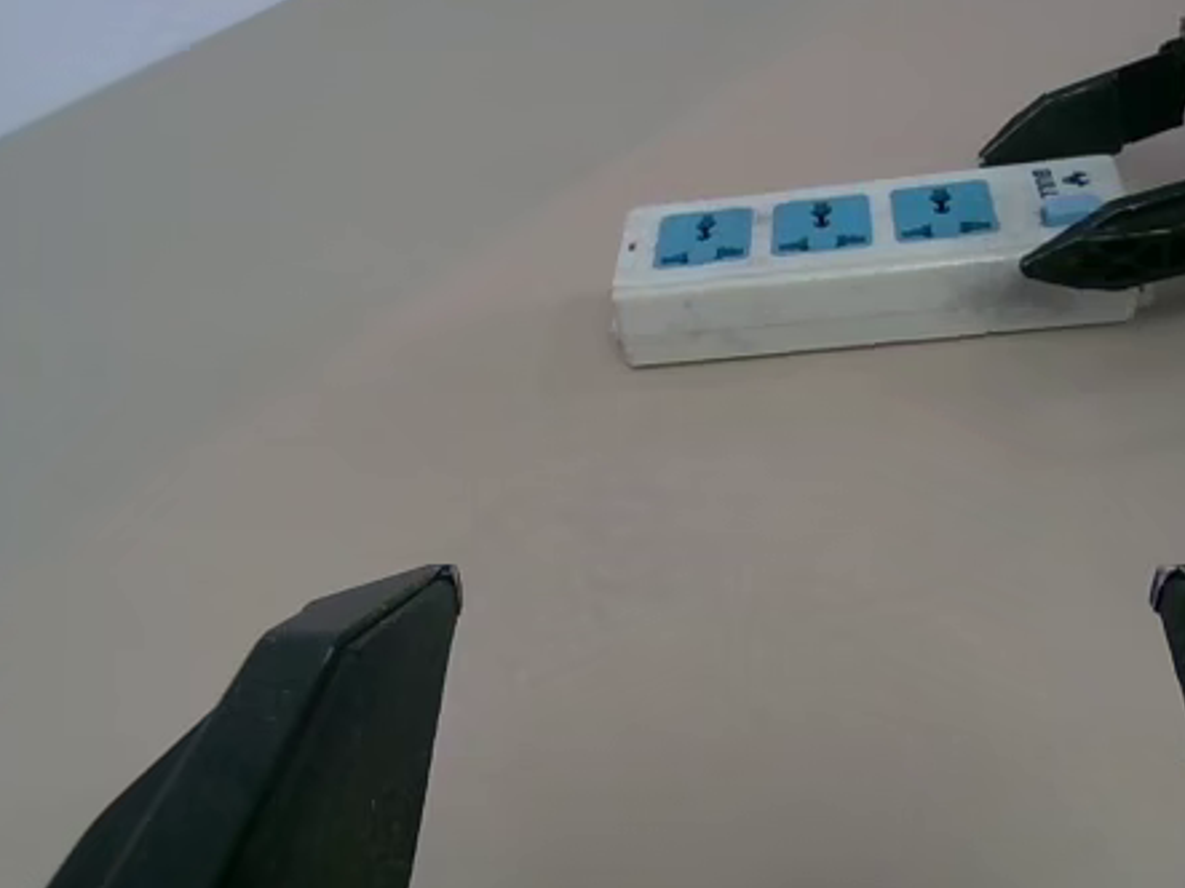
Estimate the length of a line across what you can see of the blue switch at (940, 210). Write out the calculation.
Real span ≈ 3.3 cm
Edges: (894, 216), (995, 205)
Apparent span = √((995 - 894)² + (216 - 205)²) = 102 px
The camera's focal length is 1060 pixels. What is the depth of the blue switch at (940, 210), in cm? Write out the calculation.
Distance from the camera = focal length · real span / apparent span = 1060 · 3.3 / 102 = 34.3 cm
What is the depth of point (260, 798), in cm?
6.1
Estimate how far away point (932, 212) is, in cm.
34.9
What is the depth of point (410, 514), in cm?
34.6
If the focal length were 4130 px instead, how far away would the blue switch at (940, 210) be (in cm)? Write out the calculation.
Distance from the camera = focal length · real span / apparent span = 4130 · 3.3 / 102 = 133.6 cm
